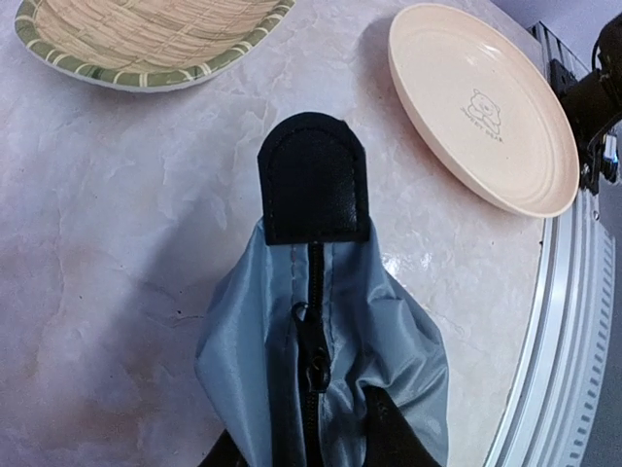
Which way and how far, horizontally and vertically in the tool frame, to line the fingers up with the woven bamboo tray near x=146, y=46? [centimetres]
Left by 10.0cm, up by 11.4cm
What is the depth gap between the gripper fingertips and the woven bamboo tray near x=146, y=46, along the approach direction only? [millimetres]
138mm
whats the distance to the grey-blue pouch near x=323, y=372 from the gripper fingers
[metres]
0.021m
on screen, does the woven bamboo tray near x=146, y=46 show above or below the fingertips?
Above
